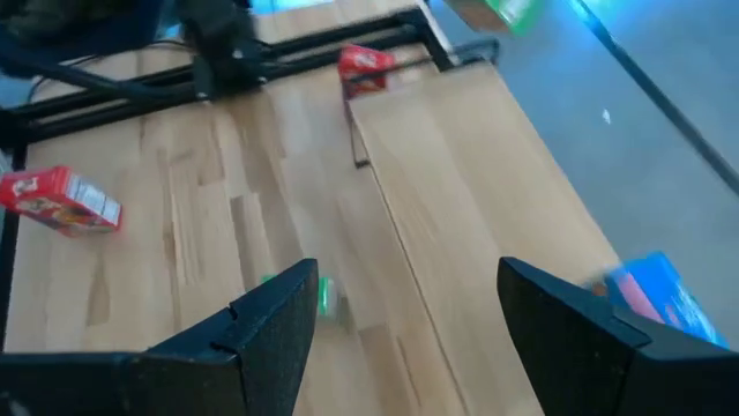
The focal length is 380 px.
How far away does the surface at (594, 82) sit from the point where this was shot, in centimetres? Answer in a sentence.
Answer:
The surface at (594, 82) lies at roughly 179.3 cm from the camera.
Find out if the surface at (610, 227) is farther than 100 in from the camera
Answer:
Nope.
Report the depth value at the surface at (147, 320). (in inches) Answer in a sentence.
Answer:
The camera is separated from the surface at (147, 320) by 19.6 in.
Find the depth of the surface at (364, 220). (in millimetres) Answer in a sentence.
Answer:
The depth of the surface at (364, 220) is 556 mm.
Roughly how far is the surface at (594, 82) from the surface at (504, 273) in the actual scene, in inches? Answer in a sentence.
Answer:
The surface at (594, 82) and the surface at (504, 273) sit about 81.6 in from each other.
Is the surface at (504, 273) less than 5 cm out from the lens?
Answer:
Nope.
